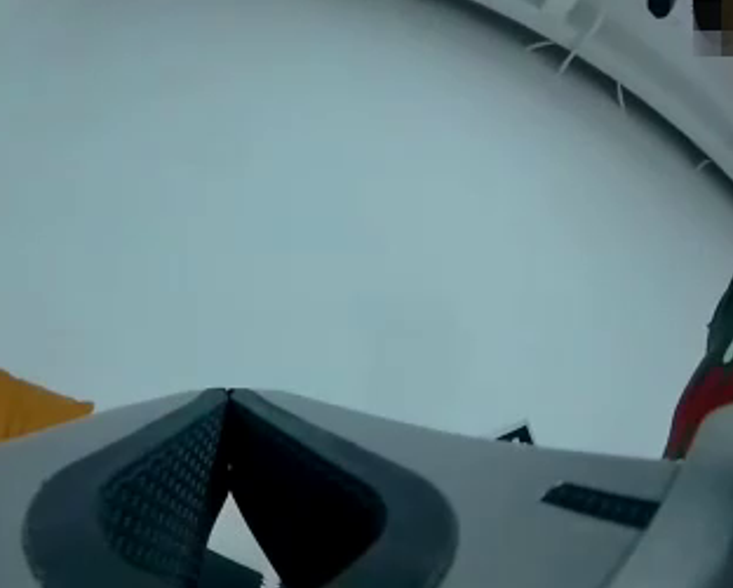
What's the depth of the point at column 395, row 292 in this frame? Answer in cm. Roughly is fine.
100
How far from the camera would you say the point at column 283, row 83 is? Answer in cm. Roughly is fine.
99
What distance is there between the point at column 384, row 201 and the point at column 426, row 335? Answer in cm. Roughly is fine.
39
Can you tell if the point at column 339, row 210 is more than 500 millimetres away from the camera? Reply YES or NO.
YES
